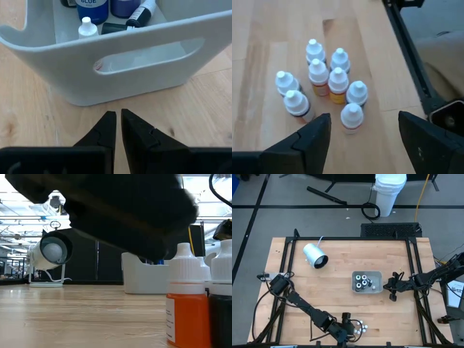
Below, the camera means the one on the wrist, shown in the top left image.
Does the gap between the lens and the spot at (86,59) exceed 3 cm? yes
